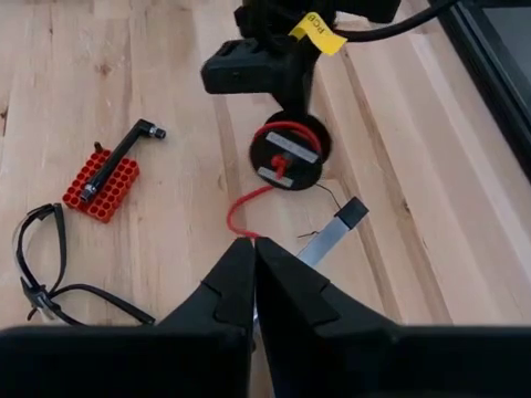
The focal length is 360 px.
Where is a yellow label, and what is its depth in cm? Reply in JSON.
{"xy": [313, 30], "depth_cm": 23.6}
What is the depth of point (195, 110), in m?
0.393
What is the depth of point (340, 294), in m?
0.069
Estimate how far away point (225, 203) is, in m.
0.347
